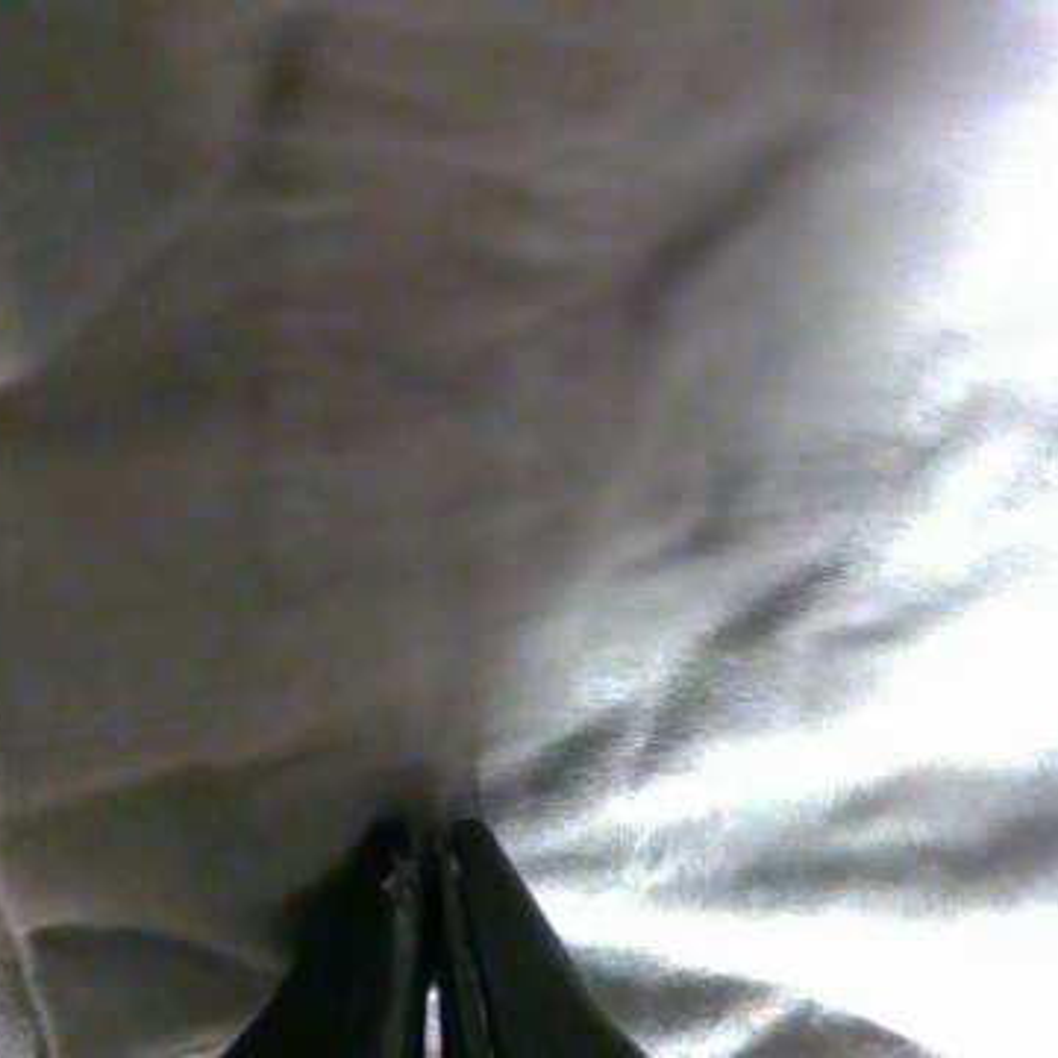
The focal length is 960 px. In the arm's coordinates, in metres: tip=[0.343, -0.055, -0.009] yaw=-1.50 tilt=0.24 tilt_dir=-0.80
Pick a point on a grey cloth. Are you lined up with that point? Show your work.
Grey cloth: at (236, 427)
Going straight down, the gripper lands at: (419, 864)
Error right in the picture ≈ -0.016 m
Error up in the picture ≈ 0.044 m
Picture right, in the arm's axes = (cos(yaw), sin(yaw)) = (cos(-1.50), sin(-1.50)) = (0.071, -0.997)
Picture up, in the arm's axes = (-sin(yaw), cos(yaw)) = (0.997, 0.071)
Move = error right × picture right + error up × picture up = -0.016 × (0.071, -0.997) + 0.044 × (0.997, 0.071) = (0.043, 0.019) m
Target = tip + move = (0.343, -0.055) + (0.043, 0.019) = (0.386, -0.036) m
Length of the move = √(0.043² + 0.019²) = 0.047 m
Lined up (within 0.02 m)? 0.047 ≥ 0.02, so no
